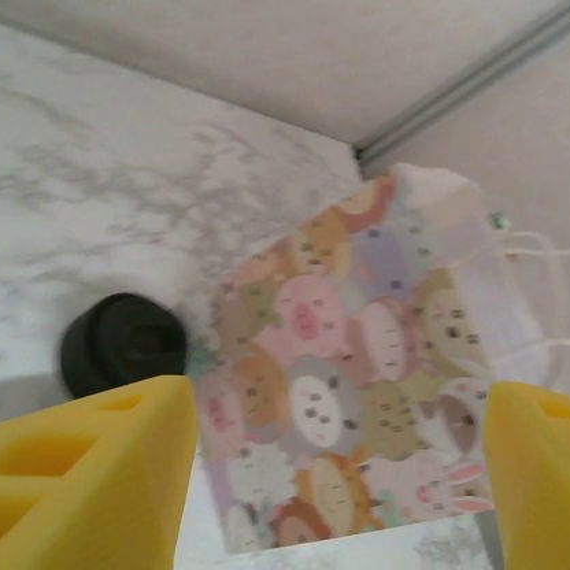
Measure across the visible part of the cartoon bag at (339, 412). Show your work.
Real span ≈ 32.6 cm
Endpoints: (227, 543), (496, 231)
Apparent span = sqrt((496 - 227)^2 + (543 - 231)^2) = 412 px
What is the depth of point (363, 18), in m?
0.643
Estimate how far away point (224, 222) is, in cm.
58.8
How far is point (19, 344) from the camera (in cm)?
37.9
